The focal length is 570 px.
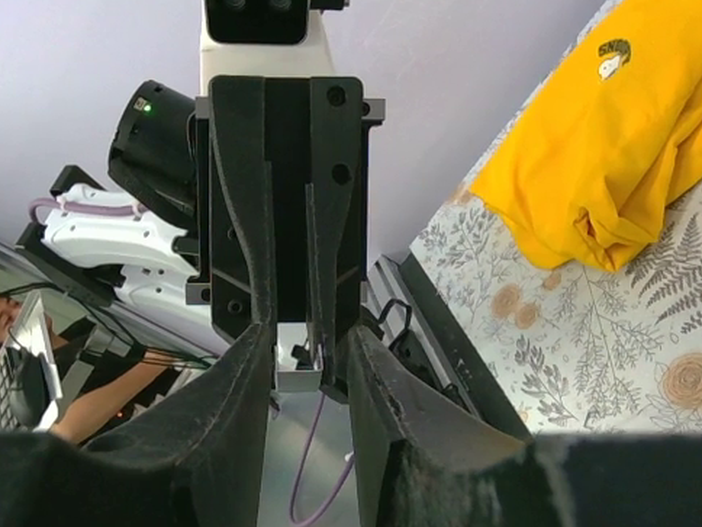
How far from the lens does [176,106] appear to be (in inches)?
11.64

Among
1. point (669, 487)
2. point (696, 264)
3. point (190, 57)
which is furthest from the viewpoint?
point (190, 57)

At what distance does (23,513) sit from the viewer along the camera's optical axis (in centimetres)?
3.0

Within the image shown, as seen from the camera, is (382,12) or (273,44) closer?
(273,44)

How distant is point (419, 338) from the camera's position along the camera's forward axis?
0.675 m

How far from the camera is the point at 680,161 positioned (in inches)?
18.11

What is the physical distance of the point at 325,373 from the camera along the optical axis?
0.538 feet

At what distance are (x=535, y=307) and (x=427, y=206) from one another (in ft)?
1.160

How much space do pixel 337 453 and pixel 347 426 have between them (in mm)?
36

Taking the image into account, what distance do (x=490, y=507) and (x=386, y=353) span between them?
0.260ft

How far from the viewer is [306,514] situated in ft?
2.230

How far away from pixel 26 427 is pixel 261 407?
752 mm

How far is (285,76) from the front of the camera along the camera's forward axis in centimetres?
23.9

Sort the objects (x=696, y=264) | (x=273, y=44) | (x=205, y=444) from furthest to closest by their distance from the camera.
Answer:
(x=696, y=264) > (x=273, y=44) > (x=205, y=444)

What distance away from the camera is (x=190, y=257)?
1.261ft

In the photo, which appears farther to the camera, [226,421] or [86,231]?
[86,231]

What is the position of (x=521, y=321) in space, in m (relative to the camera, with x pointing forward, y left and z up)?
(0.552, -0.161, -0.055)

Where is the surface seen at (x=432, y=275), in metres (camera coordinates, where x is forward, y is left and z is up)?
(0.735, -0.103, -0.015)

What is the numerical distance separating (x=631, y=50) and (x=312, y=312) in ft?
1.492

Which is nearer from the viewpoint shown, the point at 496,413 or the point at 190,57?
the point at 496,413

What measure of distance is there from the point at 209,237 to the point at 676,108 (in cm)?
39.1

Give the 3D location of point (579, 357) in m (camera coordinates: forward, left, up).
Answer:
(0.472, -0.184, -0.077)

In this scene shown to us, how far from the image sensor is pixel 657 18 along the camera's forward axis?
0.498 meters
